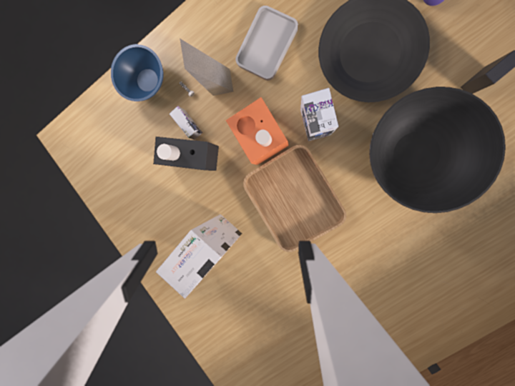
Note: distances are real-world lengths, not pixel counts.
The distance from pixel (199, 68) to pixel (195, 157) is 13.8 centimeters.
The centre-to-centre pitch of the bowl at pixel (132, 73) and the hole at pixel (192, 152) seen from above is 18.0 centimeters.
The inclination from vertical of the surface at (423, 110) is 42°.
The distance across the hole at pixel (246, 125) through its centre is 3.0 centimeters.
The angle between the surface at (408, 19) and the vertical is 64°.
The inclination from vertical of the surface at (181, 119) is 89°.
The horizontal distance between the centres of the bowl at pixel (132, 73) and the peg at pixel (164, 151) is 16.3 centimeters.
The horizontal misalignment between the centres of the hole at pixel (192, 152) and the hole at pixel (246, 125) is 10.1 centimeters.
